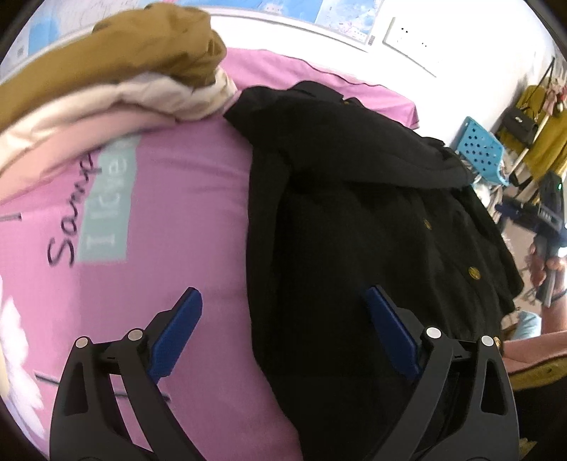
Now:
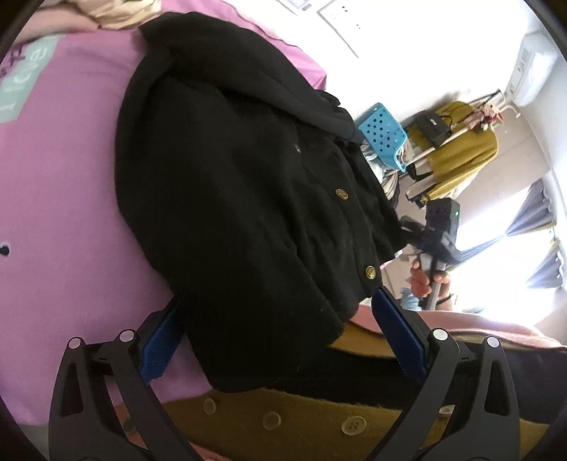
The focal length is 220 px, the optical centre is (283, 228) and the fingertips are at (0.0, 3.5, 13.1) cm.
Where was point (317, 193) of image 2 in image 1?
[454, 280]
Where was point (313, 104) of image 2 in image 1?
[429, 163]
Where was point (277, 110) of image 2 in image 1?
[403, 189]
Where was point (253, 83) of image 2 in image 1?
[377, 170]
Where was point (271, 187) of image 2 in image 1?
[422, 296]
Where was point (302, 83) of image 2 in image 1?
[415, 145]
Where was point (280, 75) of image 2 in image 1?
[397, 148]
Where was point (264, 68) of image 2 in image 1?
[383, 148]
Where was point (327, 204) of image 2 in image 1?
[463, 290]
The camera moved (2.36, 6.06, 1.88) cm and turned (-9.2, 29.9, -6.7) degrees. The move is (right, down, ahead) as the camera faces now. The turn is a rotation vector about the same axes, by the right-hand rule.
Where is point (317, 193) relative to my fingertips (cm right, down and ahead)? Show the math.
Same point in image 1: (454, 280)
Lens distortion: too large to triangulate
Estimated depth ≈ 18.2 cm
Right of the camera = (x - centre x) · depth / focal length = (317 - 283) · 18.2 / 220 = 2.8 cm
Down from the camera = (y - centre y) · depth / focal length = (193 - 228) · 18.2 / 220 = -2.9 cm
Offset = (right, down, depth) - fingertips = (2.8, -2.9, 18.2) - (0.0, 3.5, 13.1) = (2.8, -6.4, 5.1) cm
Between the fingers? no
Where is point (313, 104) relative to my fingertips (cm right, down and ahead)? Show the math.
Same point in image 1: (429, 163)
Lens distortion: too large to triangulate
Estimated depth ≈ 26.9 cm
Right of the camera ≈ 4.2 cm
Down from the camera ≈ -17.3 cm
Offset = (right, down, depth) - fingertips = (4.2, -17.3, 26.9) - (0.0, 3.5, 13.1) = (4.2, -20.8, 13.8) cm
Between the fingers? no
